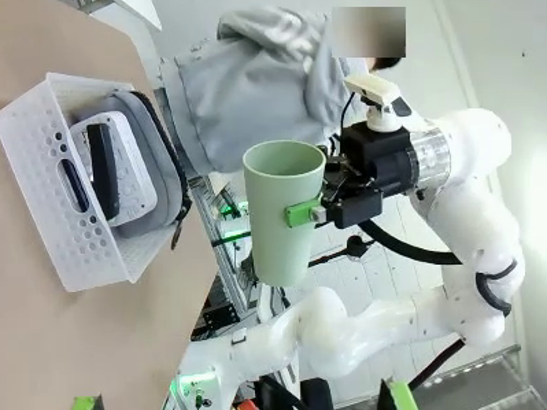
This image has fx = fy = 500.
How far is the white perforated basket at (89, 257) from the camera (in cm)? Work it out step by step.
Real span ≈ 20.8 cm
Opposite edges: (54, 74), (113, 282)
Apparent span = √((113 − 54)² + (282 − 74)²) = 216 px
Depth = focal length × real span / apparent span = 500 × 20.8 / 216 = 48.1 cm
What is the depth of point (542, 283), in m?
3.013
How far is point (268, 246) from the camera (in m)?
0.559
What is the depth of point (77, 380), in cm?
45.1
